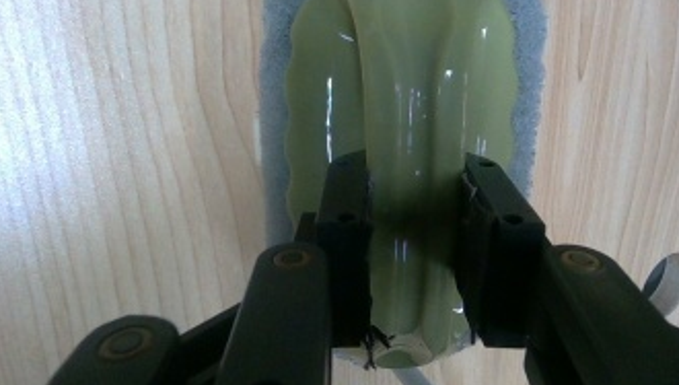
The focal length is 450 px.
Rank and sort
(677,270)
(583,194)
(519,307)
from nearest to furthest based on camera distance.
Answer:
(519,307) < (583,194) < (677,270)

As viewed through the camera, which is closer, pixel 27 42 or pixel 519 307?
pixel 519 307

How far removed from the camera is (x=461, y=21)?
0.090 metres

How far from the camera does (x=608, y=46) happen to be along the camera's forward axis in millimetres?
204

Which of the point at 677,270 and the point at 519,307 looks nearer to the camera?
the point at 519,307

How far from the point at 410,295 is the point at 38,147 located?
0.390 ft

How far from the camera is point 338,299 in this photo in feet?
0.261

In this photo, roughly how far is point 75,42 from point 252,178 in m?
0.068

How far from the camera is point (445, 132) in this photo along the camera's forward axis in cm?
9.3

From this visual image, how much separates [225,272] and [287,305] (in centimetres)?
11.6

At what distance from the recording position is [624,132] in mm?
226

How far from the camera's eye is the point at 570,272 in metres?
0.066

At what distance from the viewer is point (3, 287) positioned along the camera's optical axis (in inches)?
5.81

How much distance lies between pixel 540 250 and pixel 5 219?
0.151 metres

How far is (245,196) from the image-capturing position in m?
0.165

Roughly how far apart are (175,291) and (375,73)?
0.118m

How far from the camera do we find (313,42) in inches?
3.97

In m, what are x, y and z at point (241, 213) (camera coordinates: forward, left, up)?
(0.167, 0.035, -0.007)

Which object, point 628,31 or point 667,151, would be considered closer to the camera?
point 628,31

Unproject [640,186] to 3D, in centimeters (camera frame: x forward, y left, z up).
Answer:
(24.4, -17.2, 0.3)

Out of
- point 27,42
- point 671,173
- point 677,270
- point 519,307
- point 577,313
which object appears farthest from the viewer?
point 677,270

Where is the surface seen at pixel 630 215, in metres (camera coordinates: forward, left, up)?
(0.249, -0.169, -0.013)
